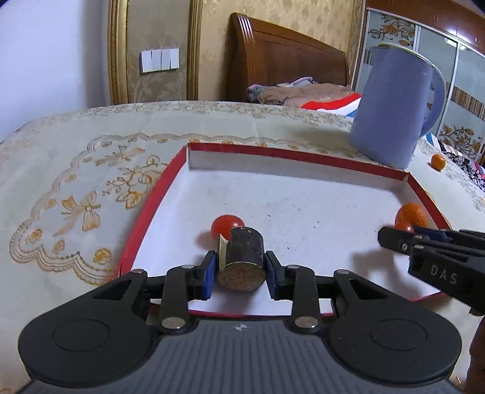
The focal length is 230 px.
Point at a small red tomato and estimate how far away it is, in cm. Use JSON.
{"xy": [221, 226], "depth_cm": 18.1}
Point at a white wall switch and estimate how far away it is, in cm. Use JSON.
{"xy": [174, 52], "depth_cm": 76.1}
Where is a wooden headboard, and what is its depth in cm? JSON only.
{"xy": [272, 54], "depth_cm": 111.8}
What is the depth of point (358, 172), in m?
0.28
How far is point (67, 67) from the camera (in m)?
0.53
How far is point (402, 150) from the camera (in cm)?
34.8
